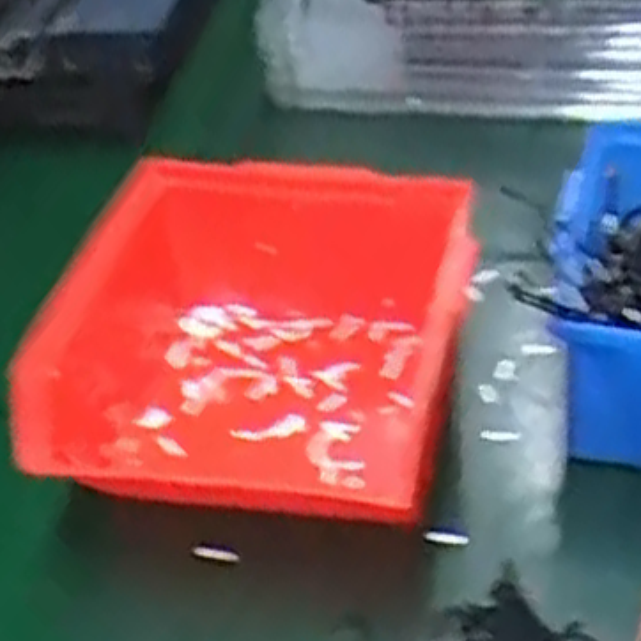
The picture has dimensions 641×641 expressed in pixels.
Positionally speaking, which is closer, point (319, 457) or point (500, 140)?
point (319, 457)

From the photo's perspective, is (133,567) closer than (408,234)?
Yes

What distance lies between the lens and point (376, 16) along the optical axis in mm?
618

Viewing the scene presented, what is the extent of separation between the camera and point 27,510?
43.5 centimetres

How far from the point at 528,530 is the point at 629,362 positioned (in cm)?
7.4

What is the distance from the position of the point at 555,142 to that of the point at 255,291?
0.199 meters

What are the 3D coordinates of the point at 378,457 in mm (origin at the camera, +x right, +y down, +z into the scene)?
(20, 47, 427)

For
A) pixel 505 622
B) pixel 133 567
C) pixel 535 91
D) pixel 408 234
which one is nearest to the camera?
pixel 505 622

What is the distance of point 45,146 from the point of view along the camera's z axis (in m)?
0.626

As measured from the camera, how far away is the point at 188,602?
0.395 m

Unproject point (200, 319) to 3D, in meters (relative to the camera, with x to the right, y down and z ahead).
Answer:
(-0.047, 0.000, 0.502)

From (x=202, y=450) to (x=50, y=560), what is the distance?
64mm

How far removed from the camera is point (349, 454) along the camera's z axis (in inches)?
16.88

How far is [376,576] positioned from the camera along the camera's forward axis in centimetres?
39.3

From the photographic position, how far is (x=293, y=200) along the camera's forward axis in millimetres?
462

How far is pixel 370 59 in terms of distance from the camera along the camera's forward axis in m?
0.631

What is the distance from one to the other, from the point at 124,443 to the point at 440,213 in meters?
0.137

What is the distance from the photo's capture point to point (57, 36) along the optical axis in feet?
2.134

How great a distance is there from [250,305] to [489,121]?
0.186 m

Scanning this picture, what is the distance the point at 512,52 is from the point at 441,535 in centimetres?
28.2

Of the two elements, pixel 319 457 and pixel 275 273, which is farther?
pixel 275 273

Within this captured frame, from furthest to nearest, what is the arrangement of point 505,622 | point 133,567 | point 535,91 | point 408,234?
point 535,91 → point 408,234 → point 133,567 → point 505,622

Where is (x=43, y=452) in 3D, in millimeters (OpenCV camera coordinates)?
(-84, 41, 392)
